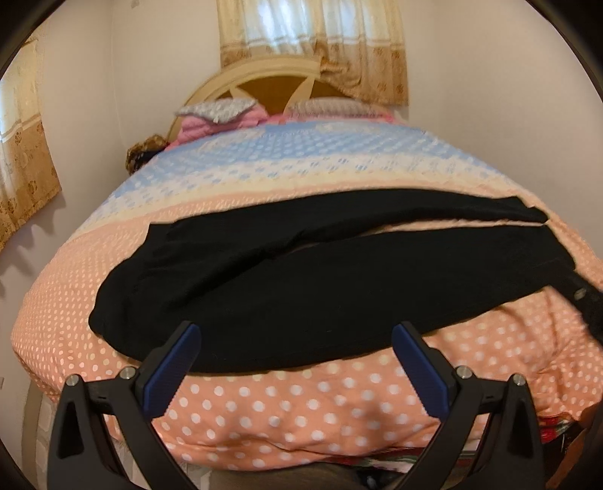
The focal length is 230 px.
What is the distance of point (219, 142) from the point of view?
98.7cm

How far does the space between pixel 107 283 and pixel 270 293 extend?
0.23 meters

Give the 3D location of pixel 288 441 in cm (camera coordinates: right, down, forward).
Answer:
(-0.4, 14.9, 14.5)

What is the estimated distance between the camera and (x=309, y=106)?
4.439 feet

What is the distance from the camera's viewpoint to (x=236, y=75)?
1.31 metres

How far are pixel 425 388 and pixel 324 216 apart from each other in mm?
272

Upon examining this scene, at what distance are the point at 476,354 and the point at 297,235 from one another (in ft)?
0.79

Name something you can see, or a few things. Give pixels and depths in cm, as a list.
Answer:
- polka-dot bedspread [301,411]: 15.9 cm

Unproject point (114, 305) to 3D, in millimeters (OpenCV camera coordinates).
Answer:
(-221, 59, 216)

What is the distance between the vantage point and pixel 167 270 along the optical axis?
10.45 inches

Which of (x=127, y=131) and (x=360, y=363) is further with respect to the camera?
(x=127, y=131)

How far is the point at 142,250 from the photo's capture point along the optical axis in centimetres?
32.3

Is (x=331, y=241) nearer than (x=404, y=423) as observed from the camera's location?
No

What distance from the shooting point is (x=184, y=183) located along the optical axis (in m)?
0.58

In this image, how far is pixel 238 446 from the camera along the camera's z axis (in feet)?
0.48

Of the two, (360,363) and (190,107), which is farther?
(190,107)

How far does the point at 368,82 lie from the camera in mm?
1363

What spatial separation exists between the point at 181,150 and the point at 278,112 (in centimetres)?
88.1
